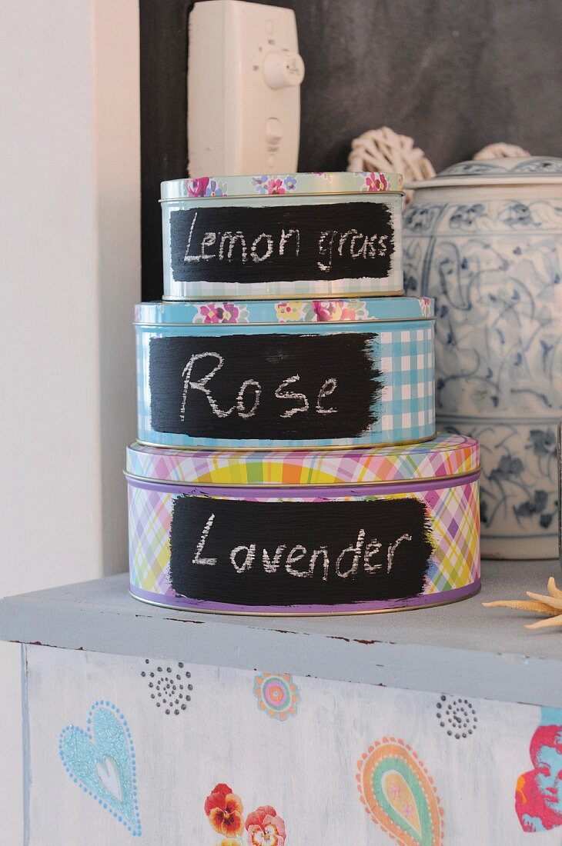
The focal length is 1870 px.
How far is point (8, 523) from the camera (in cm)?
128.3
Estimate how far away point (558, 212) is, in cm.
121.5
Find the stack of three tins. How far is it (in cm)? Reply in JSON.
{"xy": [292, 409], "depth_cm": 106.6}
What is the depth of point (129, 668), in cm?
109.0
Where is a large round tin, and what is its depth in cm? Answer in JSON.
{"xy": [304, 529], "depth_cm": 105.4}
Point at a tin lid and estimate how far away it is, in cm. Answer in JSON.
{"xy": [307, 464], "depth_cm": 105.4}
